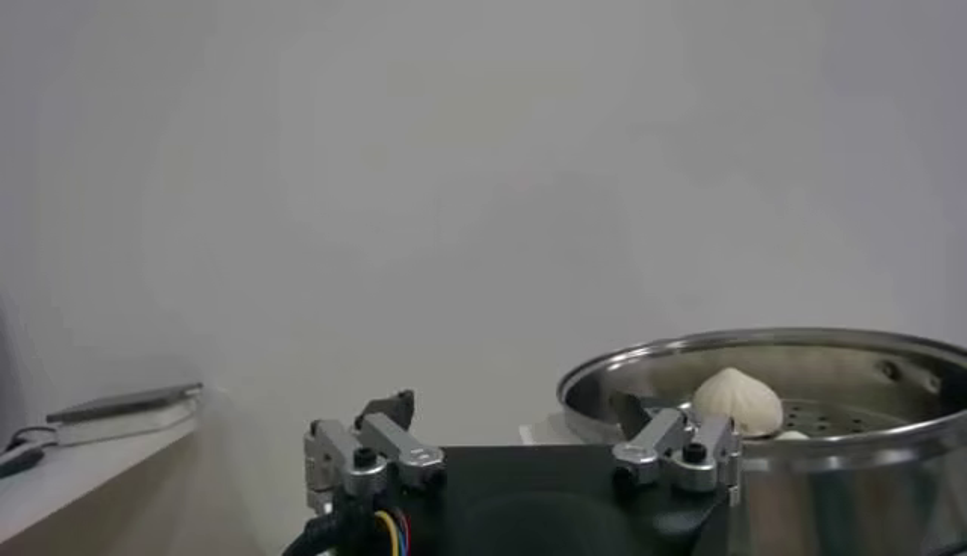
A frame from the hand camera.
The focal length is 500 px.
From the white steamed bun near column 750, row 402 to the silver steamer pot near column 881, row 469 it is 190 millimetres.
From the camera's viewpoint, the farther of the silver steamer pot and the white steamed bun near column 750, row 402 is the white steamed bun.
